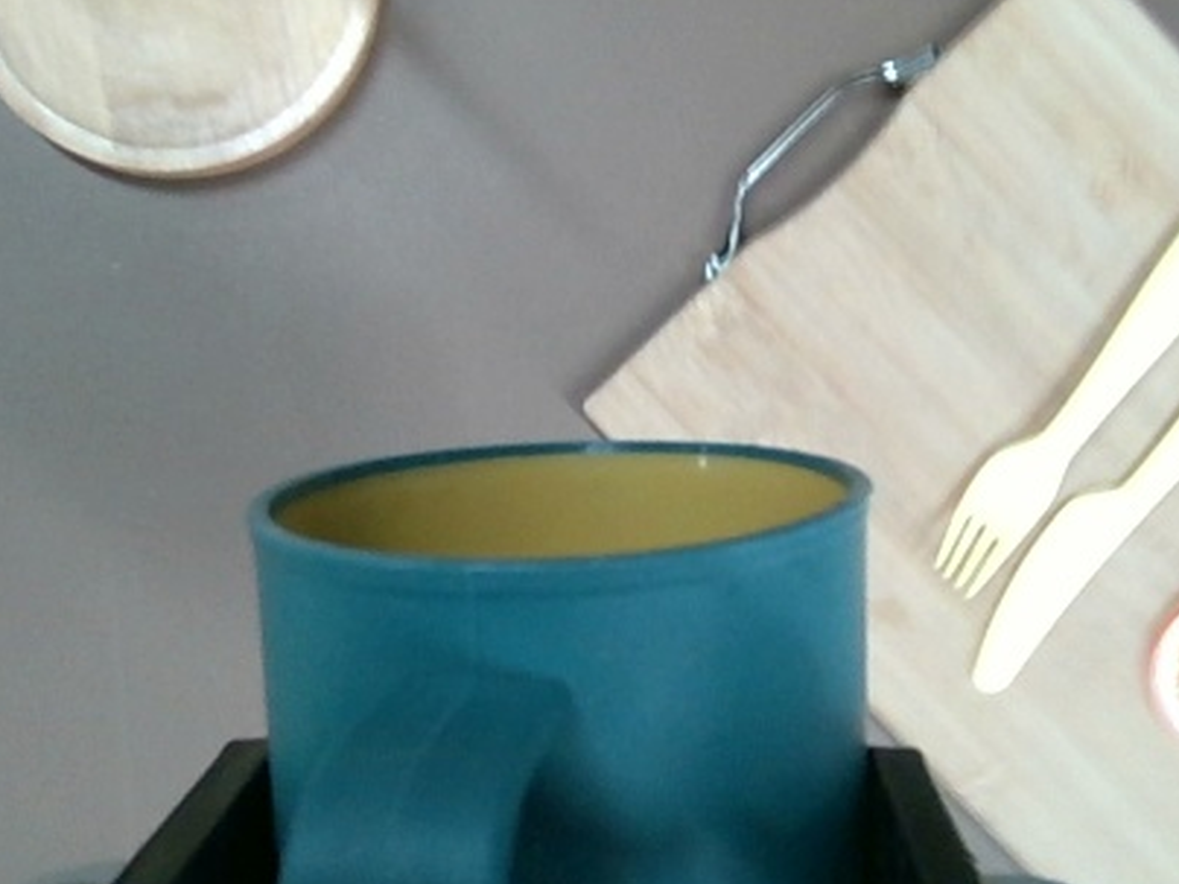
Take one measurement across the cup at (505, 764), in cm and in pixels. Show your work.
Real span: about 6.6 cm
Opposite edges: (274, 766), (863, 763)
Span in the image = sqrt((863 - 274)^2 + (766 - 763)^2) = 589 px
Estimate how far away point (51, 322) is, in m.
0.37
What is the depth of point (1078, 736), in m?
0.38
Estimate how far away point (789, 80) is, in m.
0.40
